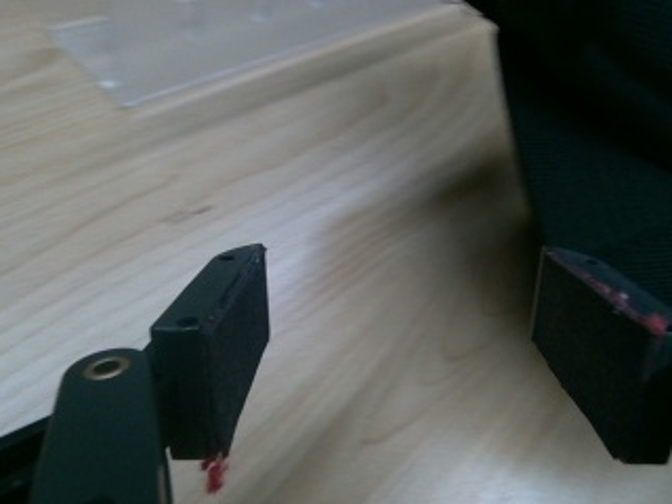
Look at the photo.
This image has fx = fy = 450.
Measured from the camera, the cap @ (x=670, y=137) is 0.134 meters away.
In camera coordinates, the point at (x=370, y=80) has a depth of 0.264 meters.
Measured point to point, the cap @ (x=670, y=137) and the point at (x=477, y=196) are 0.101 meters apart.
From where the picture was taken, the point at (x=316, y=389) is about 0.156 meters away.
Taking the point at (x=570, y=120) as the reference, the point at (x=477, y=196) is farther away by 0.081 meters.
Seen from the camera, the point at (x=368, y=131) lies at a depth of 0.239 meters.
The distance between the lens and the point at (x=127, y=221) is 0.176 meters.
